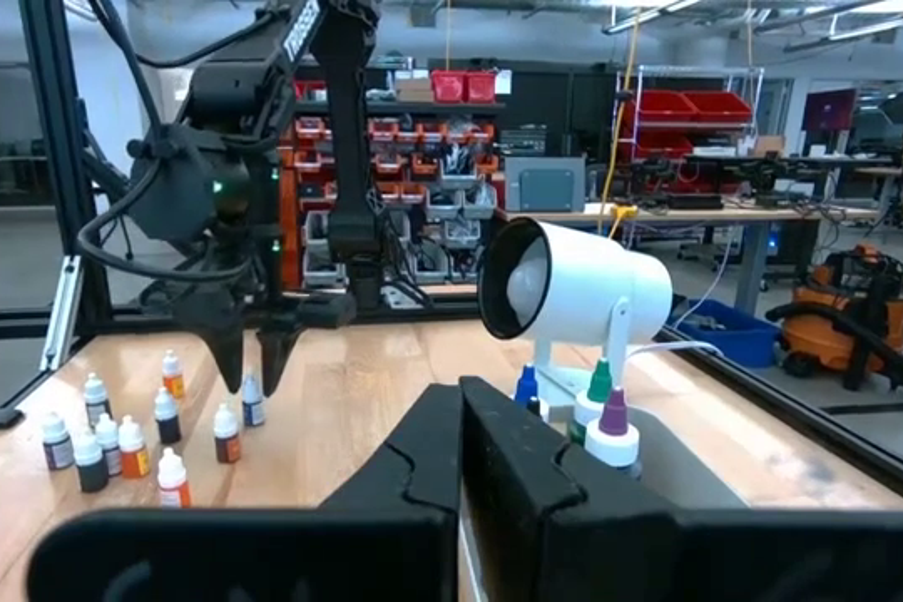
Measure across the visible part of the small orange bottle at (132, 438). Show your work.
Actual size ≈ 4.7 cm
Endpoints: (131, 416), (135, 476)
Size in pixels = √((135 − 131)² + (476 − 416)²) = 60 px
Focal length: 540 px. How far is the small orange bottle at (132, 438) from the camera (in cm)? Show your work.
Distance from the camera = focal length × actual size ÷ size in pixels = 540 × 4.7 ÷ 60 = 42.3 cm
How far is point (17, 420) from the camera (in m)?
0.496
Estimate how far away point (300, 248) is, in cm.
248.8
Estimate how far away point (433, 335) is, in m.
0.714
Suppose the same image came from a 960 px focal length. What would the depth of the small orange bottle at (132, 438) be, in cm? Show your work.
Distance from the camera = focal length × actual size ÷ size in pixels = 960 × 4.7 ÷ 60 = 75.2 cm
